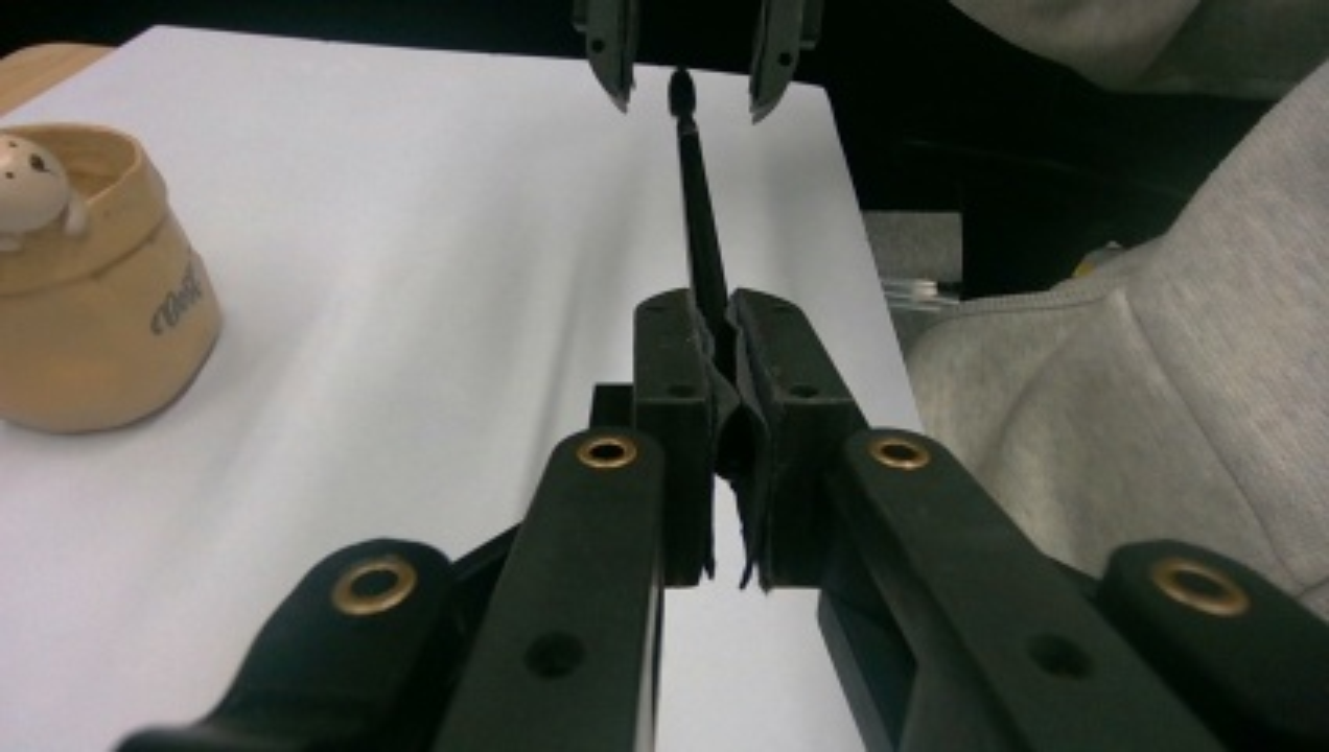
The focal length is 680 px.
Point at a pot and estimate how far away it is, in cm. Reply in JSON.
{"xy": [98, 283], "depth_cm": 21.4}
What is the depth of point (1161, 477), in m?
0.228
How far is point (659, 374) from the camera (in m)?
0.090
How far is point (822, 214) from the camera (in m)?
0.387
